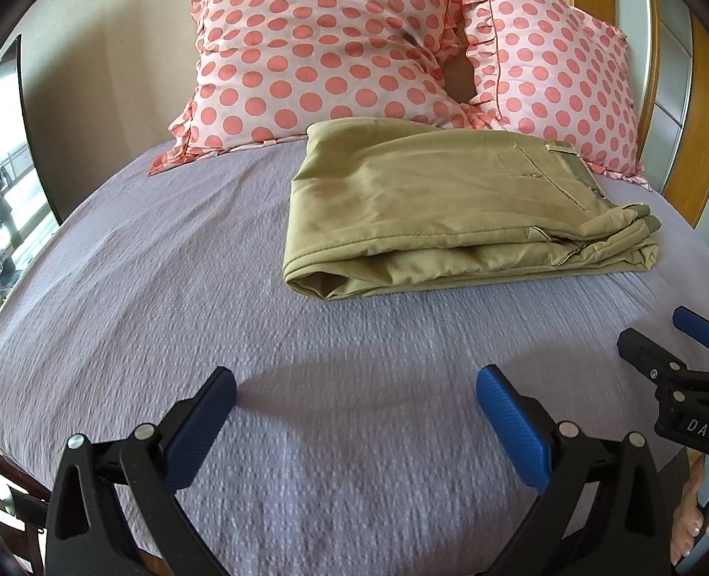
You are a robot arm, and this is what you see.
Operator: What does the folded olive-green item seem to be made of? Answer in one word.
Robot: Fabric
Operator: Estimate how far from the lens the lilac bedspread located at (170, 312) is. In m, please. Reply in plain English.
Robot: Estimated at 0.142 m.
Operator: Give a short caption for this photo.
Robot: Folded green cloth item on a bed
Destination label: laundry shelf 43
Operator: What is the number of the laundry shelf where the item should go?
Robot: Shelf 43
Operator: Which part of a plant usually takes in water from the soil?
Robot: The roots
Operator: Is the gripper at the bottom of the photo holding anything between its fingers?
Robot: No, there is nothing between its open fingers.
